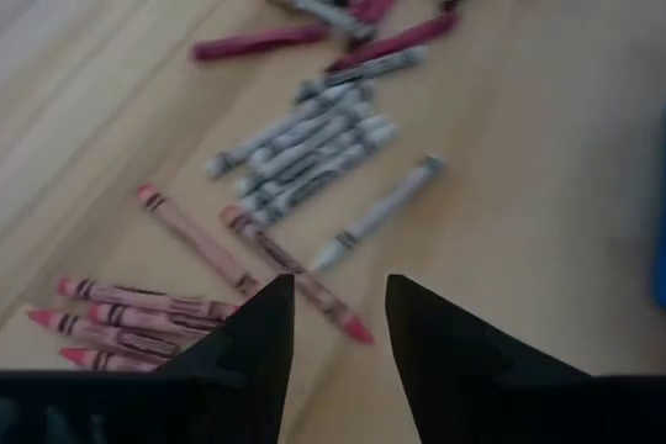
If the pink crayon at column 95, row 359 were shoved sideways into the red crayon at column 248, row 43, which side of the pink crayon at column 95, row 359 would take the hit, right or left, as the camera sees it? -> right
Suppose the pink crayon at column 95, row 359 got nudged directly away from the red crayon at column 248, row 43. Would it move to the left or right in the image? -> left
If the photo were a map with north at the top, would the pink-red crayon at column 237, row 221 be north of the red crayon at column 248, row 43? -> no
